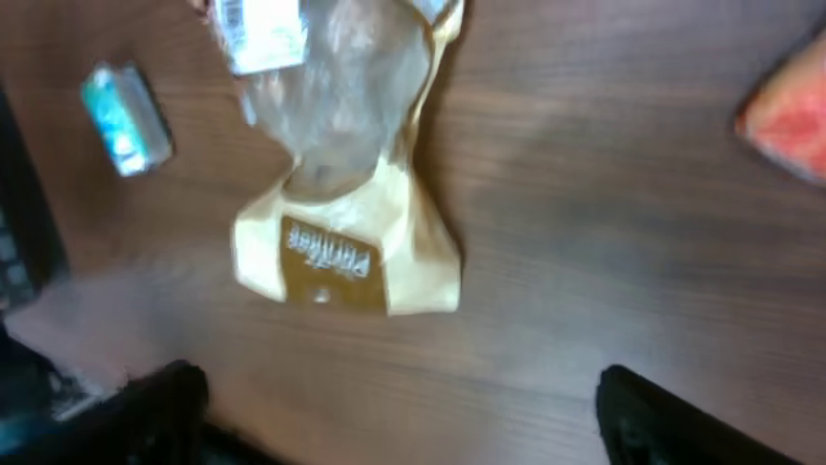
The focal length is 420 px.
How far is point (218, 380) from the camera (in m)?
0.436
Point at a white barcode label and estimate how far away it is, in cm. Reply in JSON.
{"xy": [260, 23], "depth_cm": 20.2}
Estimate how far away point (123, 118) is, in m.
0.316
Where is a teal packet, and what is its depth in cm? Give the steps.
Location: (119, 103)
Edge pixels: (98, 129), (152, 103)
Apparent span = √((152 - 98)² + (129 - 103)²) = 60 px
True span ≈ 4.9 cm
Depth = focal length × true span / apparent span = 420 × 4.9 / 60 = 34.3 cm
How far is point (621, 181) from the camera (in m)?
0.192
